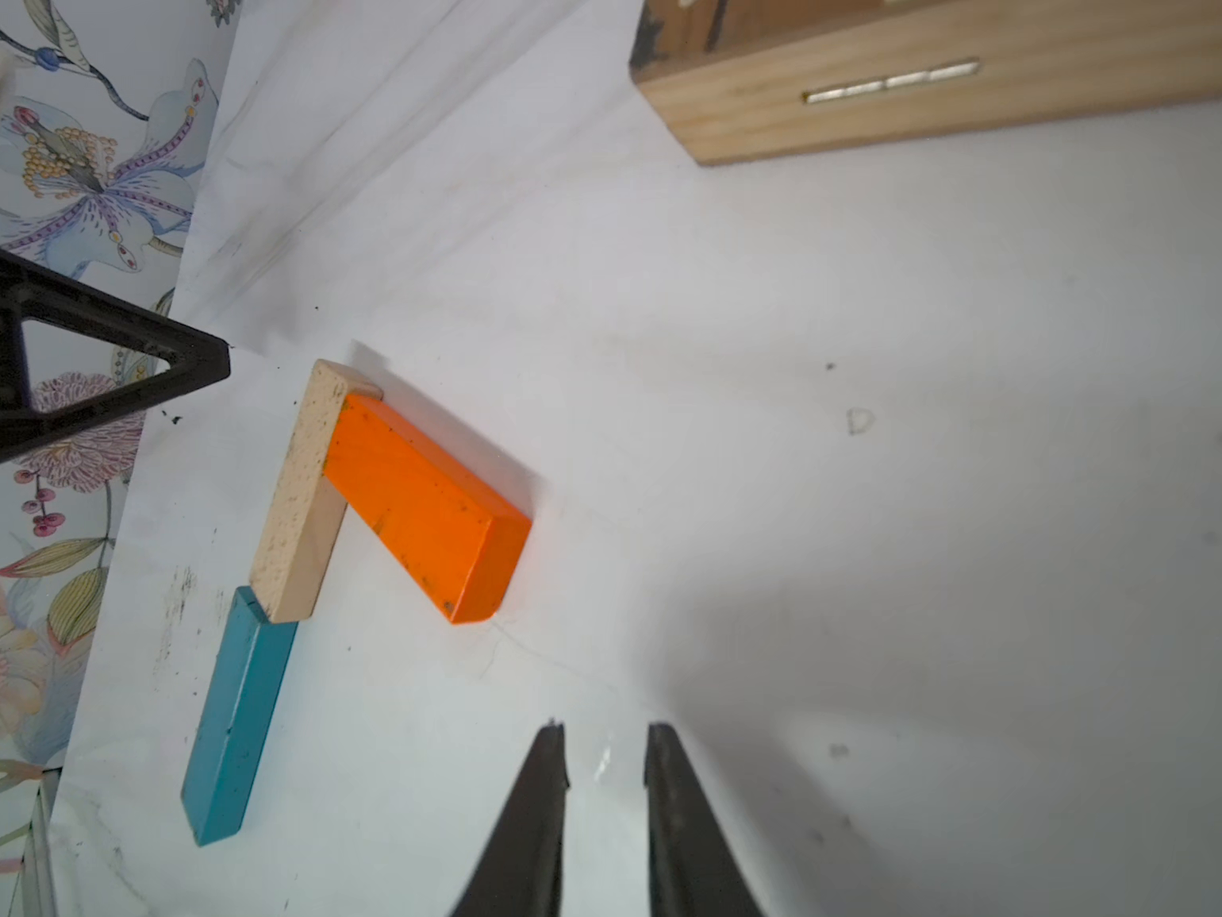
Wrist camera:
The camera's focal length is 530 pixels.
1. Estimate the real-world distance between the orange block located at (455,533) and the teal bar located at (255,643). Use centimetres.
That's roughly 12.1 cm.
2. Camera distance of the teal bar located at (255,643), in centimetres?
The depth is 19.7 cm.
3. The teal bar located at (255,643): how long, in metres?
Estimated 0.089 m.
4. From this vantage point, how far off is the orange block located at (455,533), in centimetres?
The camera is 13.3 cm from the orange block located at (455,533).
